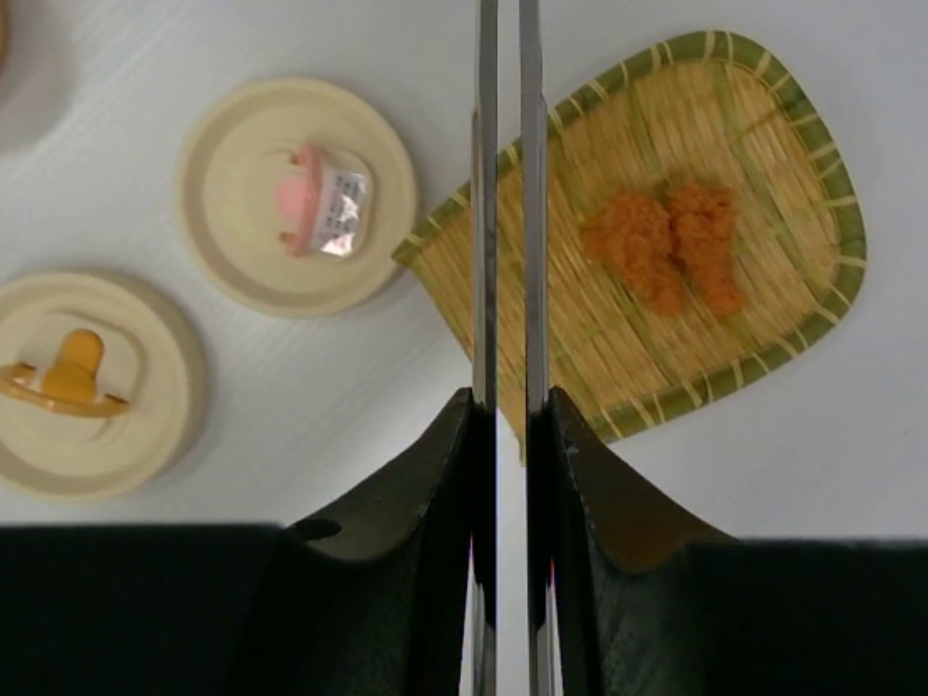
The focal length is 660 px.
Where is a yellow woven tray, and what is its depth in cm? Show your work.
Position in the image: (703, 105)
Edges: (616, 66), (743, 386)
Size in pixels = sqrt((743 - 616)^2 + (386 - 66)^2) = 344 px
Real size: about 16.7 cm
Distance = focal length * real size / size in pixels = 660 * 16.7 / 344 = 32.0 cm
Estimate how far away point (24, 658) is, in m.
0.030
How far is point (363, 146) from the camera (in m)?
0.316
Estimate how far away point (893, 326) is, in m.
0.367
